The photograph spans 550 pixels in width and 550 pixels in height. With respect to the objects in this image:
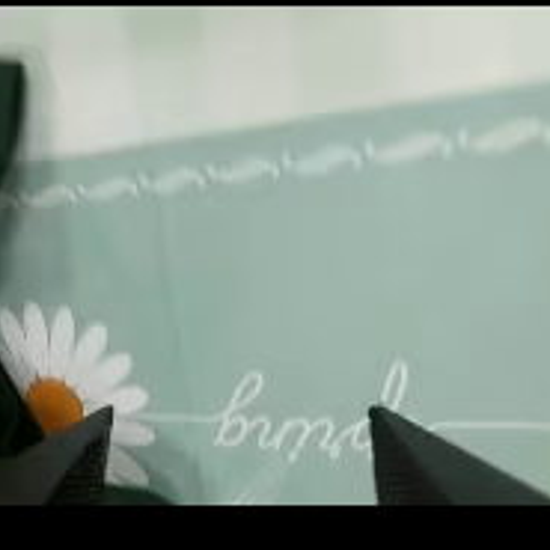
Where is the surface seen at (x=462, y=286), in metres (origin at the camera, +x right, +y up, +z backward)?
(0.075, -0.005, -0.278)

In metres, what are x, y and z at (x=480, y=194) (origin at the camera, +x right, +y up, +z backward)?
(0.079, 0.031, -0.269)

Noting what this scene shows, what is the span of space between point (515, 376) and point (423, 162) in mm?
93

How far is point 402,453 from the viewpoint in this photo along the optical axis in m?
0.168

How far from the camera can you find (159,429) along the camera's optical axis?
0.343m

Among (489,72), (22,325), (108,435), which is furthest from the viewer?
(22,325)

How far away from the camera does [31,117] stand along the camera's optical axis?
33.7cm

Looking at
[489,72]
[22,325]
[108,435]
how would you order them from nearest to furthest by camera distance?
[108,435]
[489,72]
[22,325]

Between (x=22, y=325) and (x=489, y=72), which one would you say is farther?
(x=22, y=325)

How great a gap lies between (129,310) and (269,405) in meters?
0.084

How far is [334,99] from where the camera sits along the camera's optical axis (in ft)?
0.929

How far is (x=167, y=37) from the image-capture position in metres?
0.305

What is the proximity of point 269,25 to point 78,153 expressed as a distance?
11.2cm

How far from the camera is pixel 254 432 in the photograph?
324mm

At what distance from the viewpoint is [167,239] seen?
322 millimetres

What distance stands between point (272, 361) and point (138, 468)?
100mm

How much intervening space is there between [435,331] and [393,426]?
11.3 centimetres

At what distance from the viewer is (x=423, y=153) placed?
27.4 cm

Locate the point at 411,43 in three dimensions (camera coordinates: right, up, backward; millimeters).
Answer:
(53, 90, -270)

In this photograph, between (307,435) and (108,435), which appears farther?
(307,435)

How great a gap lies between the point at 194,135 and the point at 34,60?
0.311ft

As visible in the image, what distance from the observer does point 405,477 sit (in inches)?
6.60
